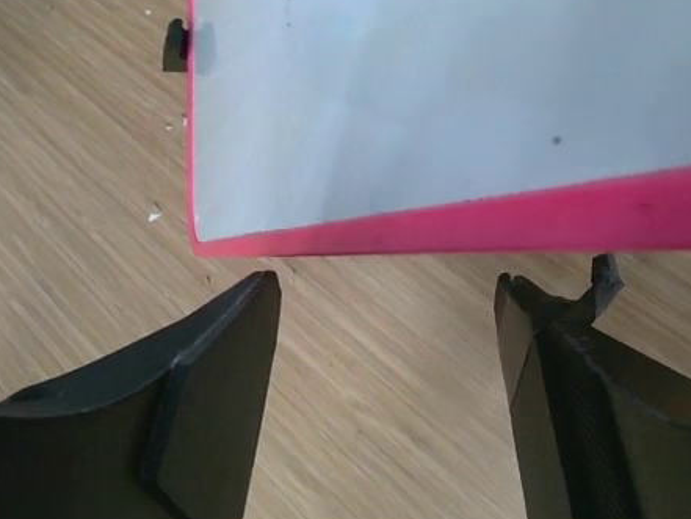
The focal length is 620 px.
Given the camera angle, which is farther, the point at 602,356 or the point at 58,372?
the point at 58,372

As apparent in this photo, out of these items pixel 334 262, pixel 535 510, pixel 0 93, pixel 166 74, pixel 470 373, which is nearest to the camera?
pixel 535 510

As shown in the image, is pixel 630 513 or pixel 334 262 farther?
pixel 334 262

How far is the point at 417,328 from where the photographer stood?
23.4 cm

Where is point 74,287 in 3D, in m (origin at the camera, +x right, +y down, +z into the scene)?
(-0.141, 0.014, 0.334)

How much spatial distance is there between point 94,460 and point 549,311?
84 millimetres

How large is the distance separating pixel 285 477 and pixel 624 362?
204 mm

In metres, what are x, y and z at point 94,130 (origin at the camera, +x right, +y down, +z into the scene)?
(-0.130, -0.067, 0.326)

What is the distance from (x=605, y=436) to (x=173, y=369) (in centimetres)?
6.2

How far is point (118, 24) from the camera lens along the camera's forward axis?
0.317m

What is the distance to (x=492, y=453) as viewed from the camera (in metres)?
0.221

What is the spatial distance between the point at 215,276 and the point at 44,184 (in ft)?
0.432

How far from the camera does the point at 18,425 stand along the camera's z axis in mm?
59

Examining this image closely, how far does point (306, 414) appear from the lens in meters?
0.262

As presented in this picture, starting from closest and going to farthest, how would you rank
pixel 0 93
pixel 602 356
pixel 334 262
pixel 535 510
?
pixel 602 356 < pixel 535 510 < pixel 334 262 < pixel 0 93

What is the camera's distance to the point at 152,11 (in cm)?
30.4

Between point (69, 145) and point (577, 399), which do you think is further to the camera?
point (69, 145)

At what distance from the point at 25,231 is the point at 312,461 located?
0.703ft

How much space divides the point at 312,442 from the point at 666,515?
0.208 metres

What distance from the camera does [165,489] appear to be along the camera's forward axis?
0.087 metres

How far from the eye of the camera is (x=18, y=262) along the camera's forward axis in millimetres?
359

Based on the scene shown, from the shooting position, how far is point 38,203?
0.350 metres

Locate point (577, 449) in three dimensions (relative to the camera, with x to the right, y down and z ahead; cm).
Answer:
(3.5, 2.9, 9.2)
